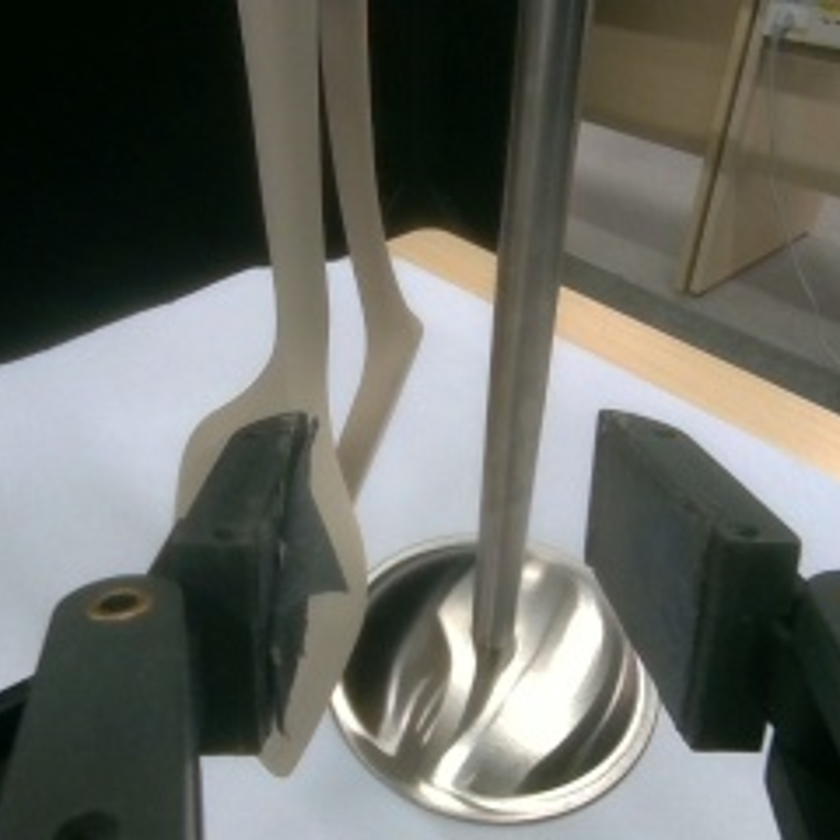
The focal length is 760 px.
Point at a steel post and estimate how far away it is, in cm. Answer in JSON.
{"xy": [526, 299], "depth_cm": 22.0}
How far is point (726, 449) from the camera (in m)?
0.45
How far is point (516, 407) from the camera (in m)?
0.24
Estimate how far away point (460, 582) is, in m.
0.38
